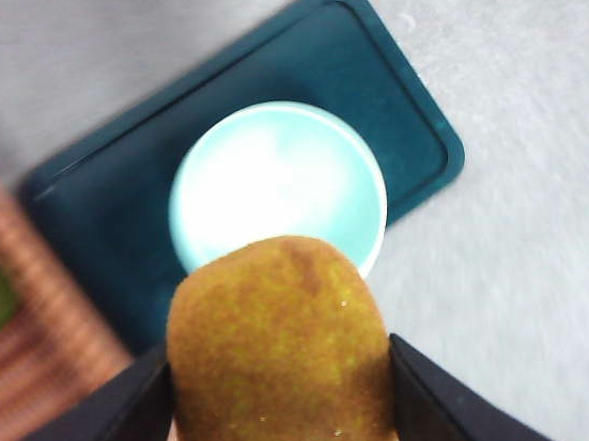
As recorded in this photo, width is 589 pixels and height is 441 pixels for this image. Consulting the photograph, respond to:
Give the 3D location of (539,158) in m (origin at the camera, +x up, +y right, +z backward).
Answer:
(0.044, 0.174, -0.353)

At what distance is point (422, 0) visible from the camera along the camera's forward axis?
0.35 metres

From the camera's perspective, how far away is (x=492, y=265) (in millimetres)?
346

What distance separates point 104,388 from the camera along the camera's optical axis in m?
0.09

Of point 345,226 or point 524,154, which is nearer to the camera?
point 345,226

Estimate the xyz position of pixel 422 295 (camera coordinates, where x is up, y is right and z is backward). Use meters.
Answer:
(-0.052, 0.089, -0.340)

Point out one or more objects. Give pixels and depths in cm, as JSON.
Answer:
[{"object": "bowl", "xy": [277, 187], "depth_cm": 31.8}, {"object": "fruit", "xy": [281, 367], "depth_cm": 10.1}]

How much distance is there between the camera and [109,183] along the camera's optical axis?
0.31 metres

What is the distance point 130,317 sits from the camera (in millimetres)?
308

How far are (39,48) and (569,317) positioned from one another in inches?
15.93

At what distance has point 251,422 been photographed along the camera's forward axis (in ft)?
0.32

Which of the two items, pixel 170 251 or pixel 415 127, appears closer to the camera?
pixel 170 251

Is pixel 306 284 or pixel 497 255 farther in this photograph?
pixel 497 255

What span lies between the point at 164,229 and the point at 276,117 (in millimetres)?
105

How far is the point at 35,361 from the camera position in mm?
296

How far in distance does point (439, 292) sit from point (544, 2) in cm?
22.1

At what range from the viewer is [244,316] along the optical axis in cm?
10.3

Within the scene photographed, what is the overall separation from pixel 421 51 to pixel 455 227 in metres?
0.13
